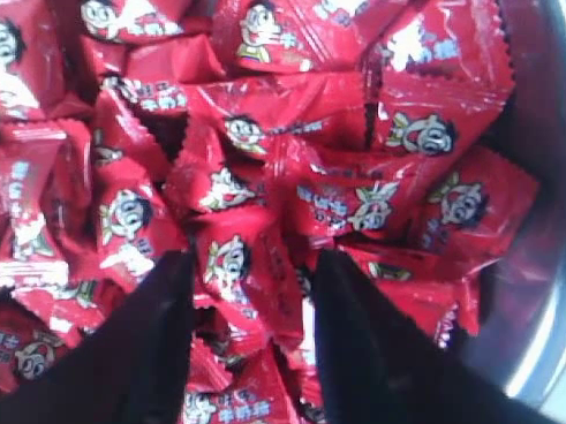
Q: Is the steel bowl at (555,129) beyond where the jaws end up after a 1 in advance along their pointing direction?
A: No
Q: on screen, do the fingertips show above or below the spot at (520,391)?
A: Above
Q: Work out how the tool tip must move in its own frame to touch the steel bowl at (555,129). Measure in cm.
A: Right by 6.4 cm, up by 3.1 cm, forward by 1.3 cm
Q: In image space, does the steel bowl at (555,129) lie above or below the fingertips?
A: Above
